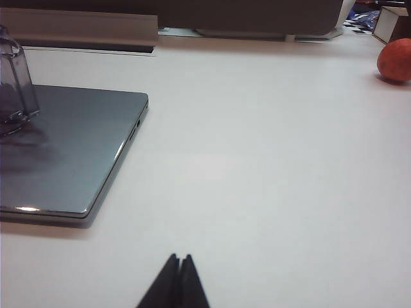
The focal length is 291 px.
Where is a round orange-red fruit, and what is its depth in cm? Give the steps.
Location: (395, 59)
Endpoints: (394, 40), (394, 84)
Size in the image = 84 − 40 = 44 px
Real size ≈ 8.0 cm
Distance from the camera = focal length × real size / size in the image = 291 × 8.0 / 44 = 52.9 cm
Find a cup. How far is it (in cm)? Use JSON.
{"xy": [13, 77], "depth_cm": 27.8}
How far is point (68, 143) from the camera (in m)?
0.318
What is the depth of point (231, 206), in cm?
28.1
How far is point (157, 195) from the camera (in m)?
0.288
